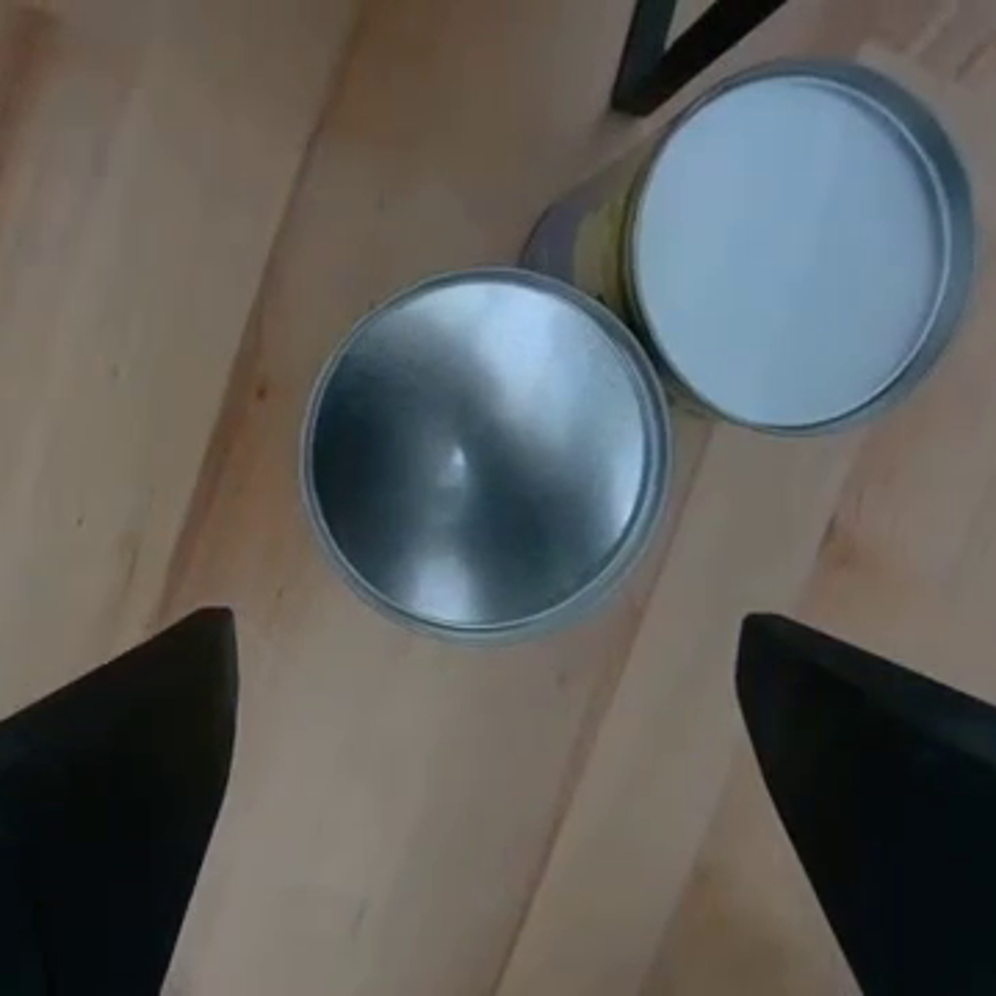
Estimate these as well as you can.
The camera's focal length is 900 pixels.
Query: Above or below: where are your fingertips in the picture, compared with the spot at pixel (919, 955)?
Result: Above
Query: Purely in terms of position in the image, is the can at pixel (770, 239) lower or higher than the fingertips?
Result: Higher
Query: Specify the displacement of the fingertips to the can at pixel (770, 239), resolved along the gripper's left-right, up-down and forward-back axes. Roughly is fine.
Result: Right 2 inches, up 2 inches, forward 3 inches
